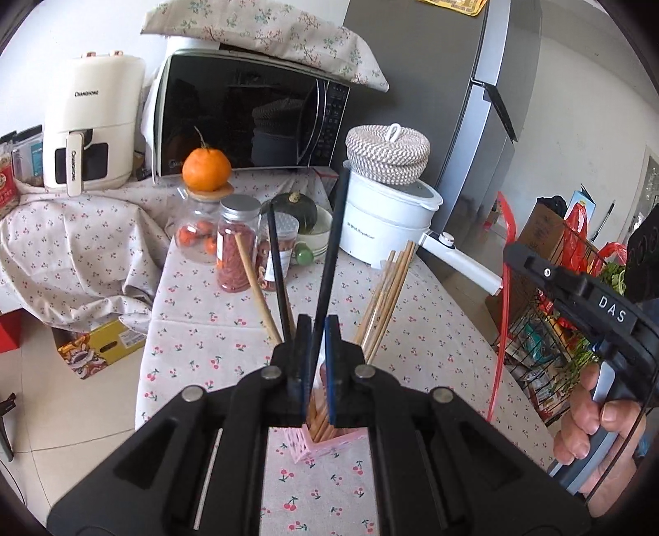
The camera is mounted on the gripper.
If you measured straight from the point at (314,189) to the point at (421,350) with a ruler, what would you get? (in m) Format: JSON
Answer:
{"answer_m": 0.546}
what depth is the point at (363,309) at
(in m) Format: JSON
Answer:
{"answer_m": 0.435}
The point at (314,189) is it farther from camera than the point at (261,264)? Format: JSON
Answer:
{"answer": true}
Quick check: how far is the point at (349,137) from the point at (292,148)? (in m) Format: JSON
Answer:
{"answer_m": 0.188}
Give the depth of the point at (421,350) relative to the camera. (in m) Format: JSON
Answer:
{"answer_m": 0.382}
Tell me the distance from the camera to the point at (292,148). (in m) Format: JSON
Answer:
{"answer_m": 0.576}
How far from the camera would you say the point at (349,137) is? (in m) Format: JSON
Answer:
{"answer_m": 0.438}
